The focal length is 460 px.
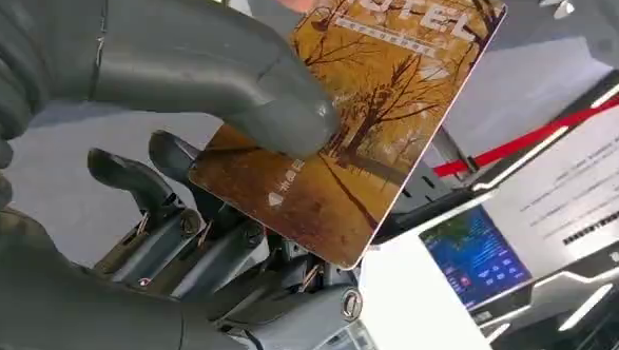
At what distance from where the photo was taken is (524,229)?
6.22 meters

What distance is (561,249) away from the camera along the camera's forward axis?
19.508 ft

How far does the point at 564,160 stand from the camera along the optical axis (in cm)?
610.2

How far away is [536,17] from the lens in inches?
124.22

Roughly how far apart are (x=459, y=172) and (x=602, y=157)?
5.21 meters

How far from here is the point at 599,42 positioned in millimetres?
2824

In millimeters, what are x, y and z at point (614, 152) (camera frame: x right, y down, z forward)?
(3932, -294, 5745)

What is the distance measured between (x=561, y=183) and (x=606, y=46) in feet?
12.34

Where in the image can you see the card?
[356, 107]

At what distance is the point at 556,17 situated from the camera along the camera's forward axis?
3347mm

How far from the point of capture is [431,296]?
340.4 cm

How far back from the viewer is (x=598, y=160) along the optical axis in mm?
5843

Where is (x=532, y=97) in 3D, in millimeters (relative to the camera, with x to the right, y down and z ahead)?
(2277, -791, 4634)

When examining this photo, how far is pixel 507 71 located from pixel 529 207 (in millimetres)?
3225
